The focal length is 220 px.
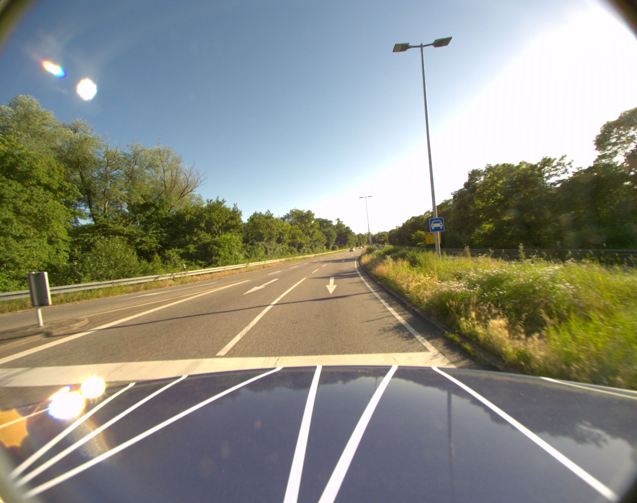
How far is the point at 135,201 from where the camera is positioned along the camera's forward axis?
29036mm

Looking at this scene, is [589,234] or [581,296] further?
[589,234]

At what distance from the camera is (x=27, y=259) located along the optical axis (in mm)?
13737

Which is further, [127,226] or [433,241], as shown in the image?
[433,241]

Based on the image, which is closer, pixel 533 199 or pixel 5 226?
pixel 5 226

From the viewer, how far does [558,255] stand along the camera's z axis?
15603 mm

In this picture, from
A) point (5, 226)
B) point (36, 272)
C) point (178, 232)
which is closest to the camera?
point (5, 226)

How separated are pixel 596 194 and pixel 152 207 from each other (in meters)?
66.3

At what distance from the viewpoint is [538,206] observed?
1886 cm

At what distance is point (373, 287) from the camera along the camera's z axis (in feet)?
32.0

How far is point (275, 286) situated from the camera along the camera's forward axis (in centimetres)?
1095

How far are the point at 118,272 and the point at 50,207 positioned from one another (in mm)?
5635

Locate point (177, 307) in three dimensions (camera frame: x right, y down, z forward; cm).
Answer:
(-465, 175, 729)

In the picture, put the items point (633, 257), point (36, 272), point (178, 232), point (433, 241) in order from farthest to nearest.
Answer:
1. point (433, 241)
2. point (178, 232)
3. point (36, 272)
4. point (633, 257)

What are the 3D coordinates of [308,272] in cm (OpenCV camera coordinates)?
(-87, 145, 1784)

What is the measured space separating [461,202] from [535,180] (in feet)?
92.0

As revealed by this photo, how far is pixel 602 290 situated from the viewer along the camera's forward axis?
4285mm

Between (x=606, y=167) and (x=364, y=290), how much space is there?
50.2 meters

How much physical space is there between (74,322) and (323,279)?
31.5 feet

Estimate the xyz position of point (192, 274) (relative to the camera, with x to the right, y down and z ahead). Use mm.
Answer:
(-8848, 1458, 15525)

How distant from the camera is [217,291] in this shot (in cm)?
1044

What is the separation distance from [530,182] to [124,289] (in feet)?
98.6

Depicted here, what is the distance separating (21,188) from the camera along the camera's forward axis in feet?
40.3
